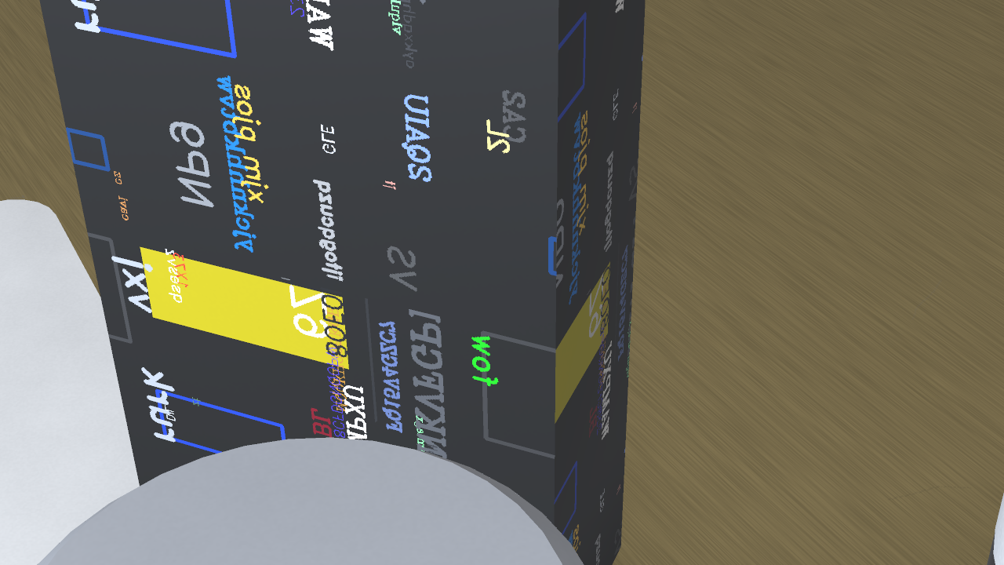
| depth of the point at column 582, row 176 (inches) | 10.0 |
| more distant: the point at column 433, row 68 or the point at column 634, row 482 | point at column 634, row 482 |
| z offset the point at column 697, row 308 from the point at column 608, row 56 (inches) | 6.3 |
